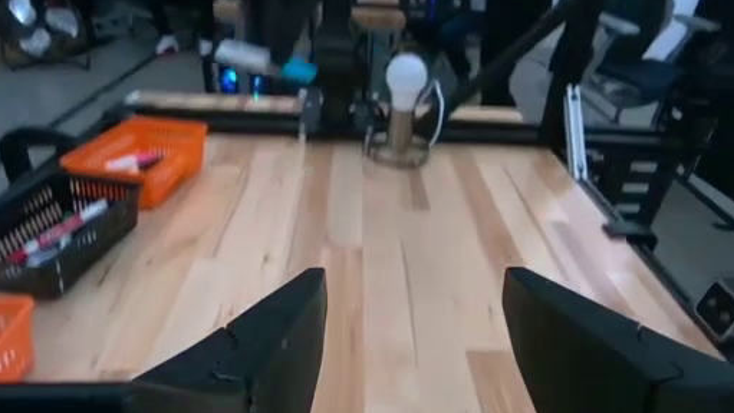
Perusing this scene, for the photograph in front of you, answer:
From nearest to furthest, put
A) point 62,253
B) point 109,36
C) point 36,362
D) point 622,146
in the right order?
point 36,362
point 62,253
point 622,146
point 109,36

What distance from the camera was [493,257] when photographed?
518 millimetres

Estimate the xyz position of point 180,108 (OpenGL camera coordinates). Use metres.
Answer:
(-0.325, 0.172, -0.818)

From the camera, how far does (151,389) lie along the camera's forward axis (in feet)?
0.125

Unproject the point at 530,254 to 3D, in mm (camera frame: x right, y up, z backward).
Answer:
(186, -55, -523)

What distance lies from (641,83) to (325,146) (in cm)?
224.9

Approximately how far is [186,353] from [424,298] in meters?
0.403

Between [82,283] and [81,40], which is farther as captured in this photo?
[81,40]

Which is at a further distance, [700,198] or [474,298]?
[700,198]

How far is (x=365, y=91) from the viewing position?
0.775 metres

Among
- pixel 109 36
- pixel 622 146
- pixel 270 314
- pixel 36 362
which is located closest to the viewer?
pixel 270 314

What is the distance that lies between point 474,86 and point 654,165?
357mm

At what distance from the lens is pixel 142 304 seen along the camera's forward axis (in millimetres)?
431

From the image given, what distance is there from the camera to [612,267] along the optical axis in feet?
1.669

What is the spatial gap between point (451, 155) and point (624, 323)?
0.687 metres

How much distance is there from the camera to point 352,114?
0.778 meters

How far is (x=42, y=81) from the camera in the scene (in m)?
3.497

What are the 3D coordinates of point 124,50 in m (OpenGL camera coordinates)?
(-2.201, 1.415, -4.250)

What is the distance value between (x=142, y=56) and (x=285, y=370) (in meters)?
4.736

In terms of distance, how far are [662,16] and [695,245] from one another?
4.242ft

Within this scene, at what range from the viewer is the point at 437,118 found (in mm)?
747

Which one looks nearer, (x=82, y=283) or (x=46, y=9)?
(x=82, y=283)

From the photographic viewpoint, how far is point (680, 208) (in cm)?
238.7
